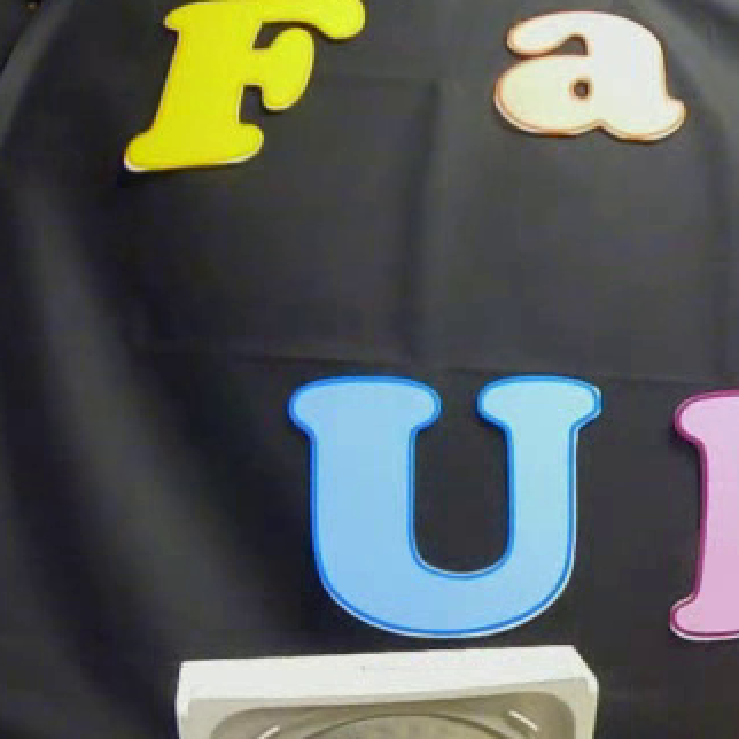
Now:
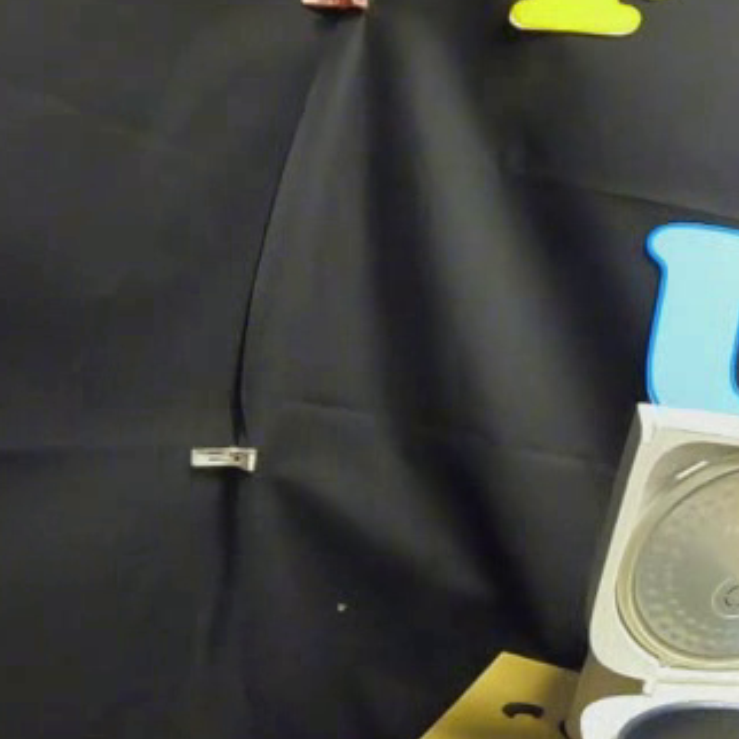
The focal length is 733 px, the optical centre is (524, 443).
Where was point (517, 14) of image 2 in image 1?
[132, 155]
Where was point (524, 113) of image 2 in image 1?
[142, 273]
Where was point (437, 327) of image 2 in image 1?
[81, 532]
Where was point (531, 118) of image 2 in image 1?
[150, 278]
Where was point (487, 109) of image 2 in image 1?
[107, 272]
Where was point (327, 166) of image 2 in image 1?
out of view
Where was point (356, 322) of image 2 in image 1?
[4, 534]
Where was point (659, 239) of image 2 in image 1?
[302, 402]
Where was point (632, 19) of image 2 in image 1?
[254, 140]
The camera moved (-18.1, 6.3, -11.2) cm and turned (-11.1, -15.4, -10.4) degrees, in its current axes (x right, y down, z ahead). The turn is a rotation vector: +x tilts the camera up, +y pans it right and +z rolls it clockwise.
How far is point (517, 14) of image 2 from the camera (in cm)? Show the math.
In image 1: (132, 155)
Lens distortion: too large to triangulate
Depth by eye ≈ 88.4 cm
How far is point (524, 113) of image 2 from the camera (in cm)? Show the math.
In image 1: (142, 273)
Lens distortion: too large to triangulate
Depth by eye ≈ 90.8 cm
